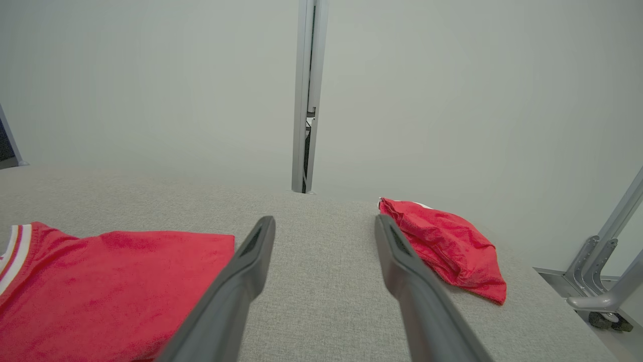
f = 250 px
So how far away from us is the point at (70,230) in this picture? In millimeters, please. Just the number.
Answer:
307
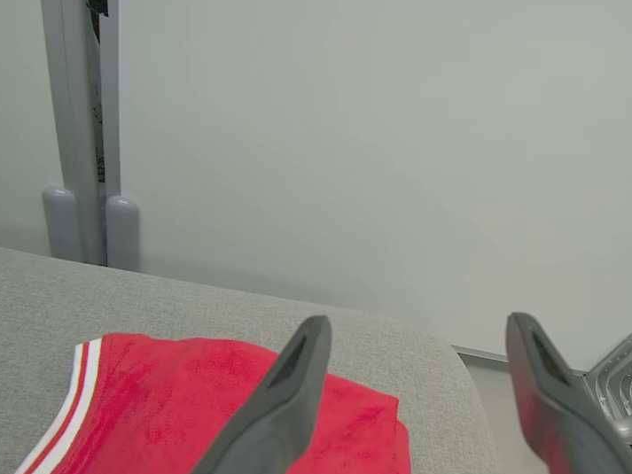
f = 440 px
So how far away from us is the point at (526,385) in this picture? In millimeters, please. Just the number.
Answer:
77
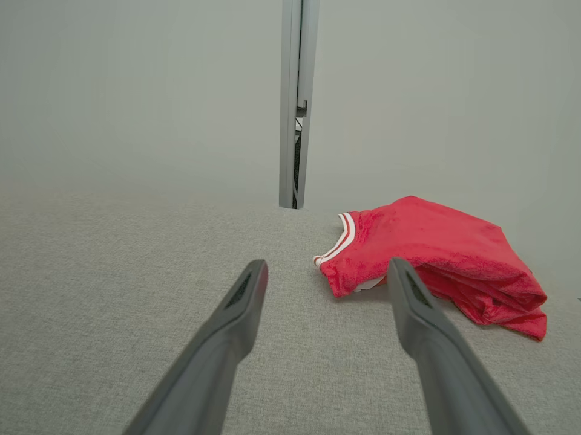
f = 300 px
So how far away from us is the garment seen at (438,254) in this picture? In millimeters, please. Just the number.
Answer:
248
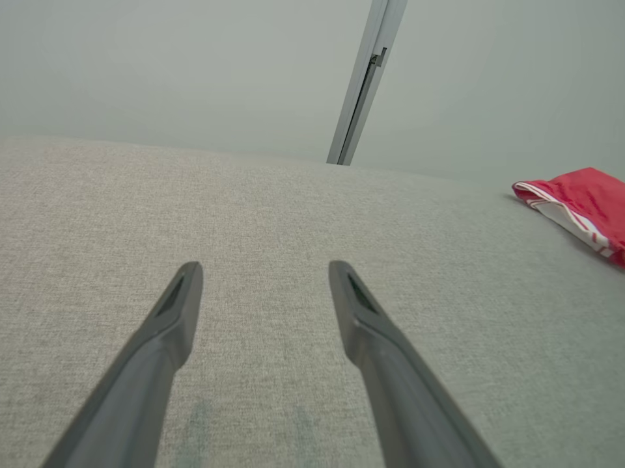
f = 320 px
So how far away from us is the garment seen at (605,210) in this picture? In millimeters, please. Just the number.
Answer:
422
